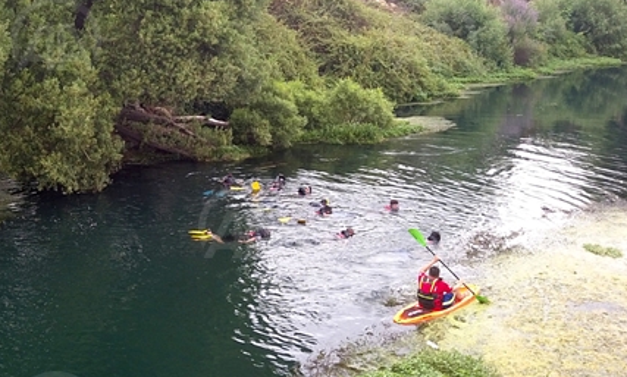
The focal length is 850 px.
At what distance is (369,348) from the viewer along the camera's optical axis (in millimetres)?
18576

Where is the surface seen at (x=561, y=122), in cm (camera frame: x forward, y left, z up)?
(4877, -1323, 347)

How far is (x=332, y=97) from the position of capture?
137 ft

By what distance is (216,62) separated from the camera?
30.7 metres

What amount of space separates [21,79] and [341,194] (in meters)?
11.9

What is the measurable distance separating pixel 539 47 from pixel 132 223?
51014 millimetres

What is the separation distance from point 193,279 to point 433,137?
22901mm

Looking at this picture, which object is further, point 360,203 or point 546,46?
point 546,46

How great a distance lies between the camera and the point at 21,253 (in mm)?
23494

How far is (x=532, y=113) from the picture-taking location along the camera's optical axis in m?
51.3

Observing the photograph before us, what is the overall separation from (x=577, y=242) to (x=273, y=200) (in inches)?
386

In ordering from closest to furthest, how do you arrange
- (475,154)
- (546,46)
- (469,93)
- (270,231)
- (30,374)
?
(30,374)
(270,231)
(475,154)
(469,93)
(546,46)

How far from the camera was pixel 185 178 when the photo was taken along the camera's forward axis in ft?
107

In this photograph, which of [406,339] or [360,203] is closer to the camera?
[406,339]

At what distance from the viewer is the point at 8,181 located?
2976 cm

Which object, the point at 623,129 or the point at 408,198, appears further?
the point at 623,129

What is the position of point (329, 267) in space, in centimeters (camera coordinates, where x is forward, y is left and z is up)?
(2351, -40, -220)

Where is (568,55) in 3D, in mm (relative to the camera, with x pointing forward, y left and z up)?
(73810, -20468, 10719)

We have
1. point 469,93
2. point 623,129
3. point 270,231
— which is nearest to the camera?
point 270,231

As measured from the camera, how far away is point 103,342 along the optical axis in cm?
1824

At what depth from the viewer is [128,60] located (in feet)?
96.4

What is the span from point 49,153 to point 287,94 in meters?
13.7

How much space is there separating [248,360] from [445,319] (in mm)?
4901
